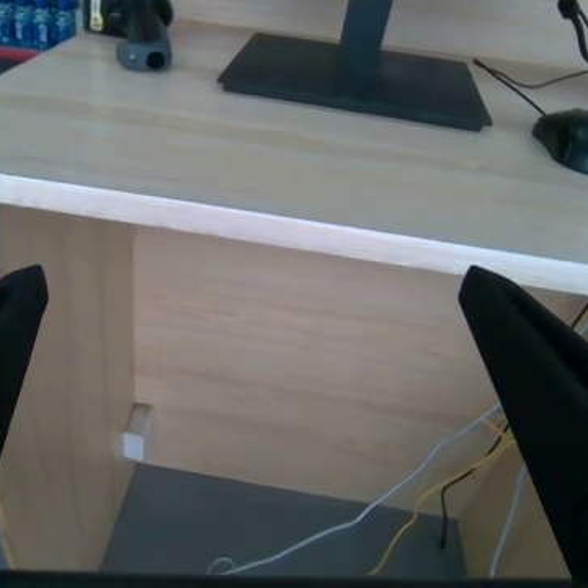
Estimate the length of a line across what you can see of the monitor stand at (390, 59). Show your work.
True size ≈ 21.3 cm
Edge pixels: (254, 37), (470, 72)
Size in pixels = √((470 − 254)² + (72 − 37)²) = 219 px
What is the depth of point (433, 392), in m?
0.911
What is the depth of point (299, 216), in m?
0.285
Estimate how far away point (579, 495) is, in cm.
8.5
